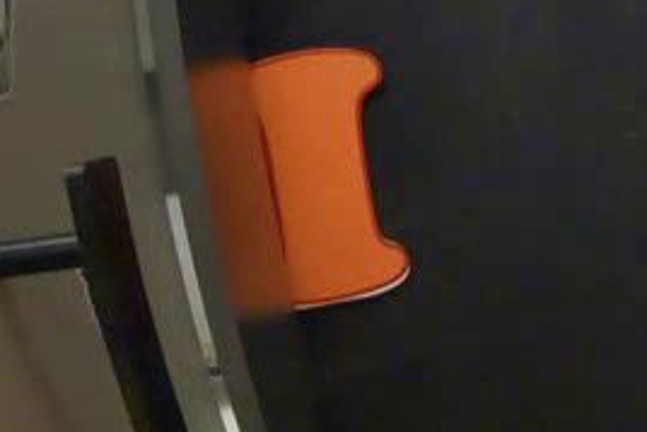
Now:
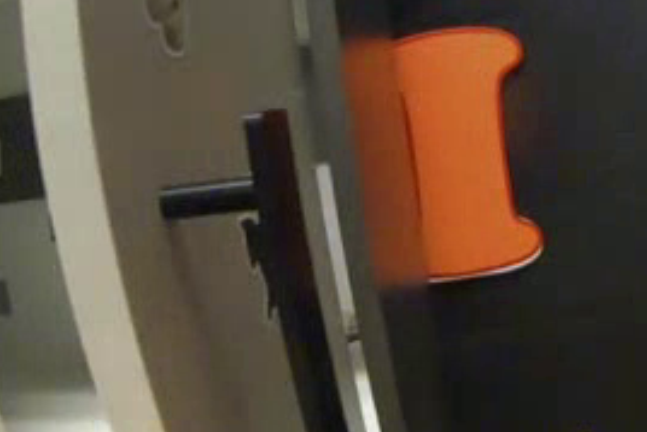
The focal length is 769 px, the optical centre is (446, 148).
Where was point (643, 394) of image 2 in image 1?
[520, 413]
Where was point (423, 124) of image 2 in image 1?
[282, 147]
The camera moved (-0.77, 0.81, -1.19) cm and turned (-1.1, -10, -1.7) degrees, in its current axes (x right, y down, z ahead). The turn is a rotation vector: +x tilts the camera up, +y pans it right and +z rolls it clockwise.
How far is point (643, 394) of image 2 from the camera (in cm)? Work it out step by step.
Match in image 1: (520, 413)
Lens distortion: too large to triangulate
Depth by eye: about 81.8 cm
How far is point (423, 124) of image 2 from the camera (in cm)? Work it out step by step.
Match in image 1: (282, 147)
Lens distortion: small
Without the rotation = (282, 147) rotated by (1.1, 10, 1.7) degrees = (419, 130)
Disparity in y = 130 - 124 = 6 px, too small to triangulate
Depth by eye: about 80.4 cm
